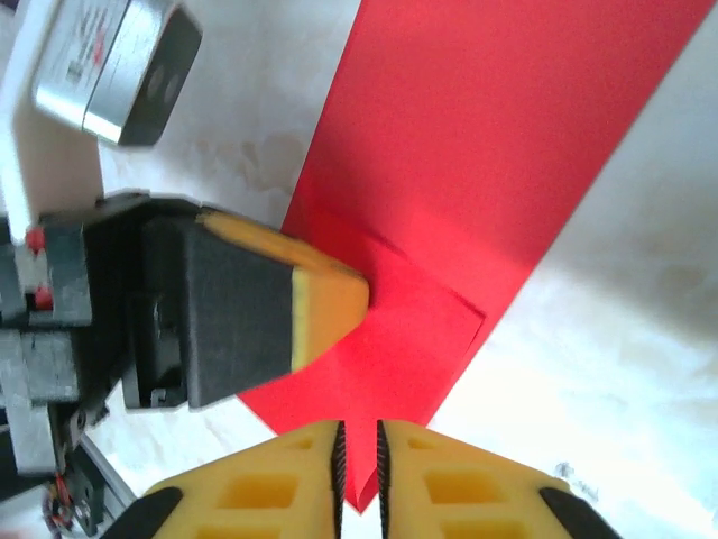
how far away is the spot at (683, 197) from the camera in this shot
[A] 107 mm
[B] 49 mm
[A]
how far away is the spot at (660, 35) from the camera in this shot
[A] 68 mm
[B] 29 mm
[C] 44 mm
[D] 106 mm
[D]
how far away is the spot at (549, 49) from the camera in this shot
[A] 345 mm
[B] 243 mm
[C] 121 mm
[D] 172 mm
[C]
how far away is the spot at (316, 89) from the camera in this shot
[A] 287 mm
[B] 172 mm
[B]
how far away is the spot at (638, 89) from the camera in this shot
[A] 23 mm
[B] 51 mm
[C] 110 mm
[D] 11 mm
[C]
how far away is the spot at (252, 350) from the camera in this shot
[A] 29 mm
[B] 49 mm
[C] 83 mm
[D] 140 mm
[D]
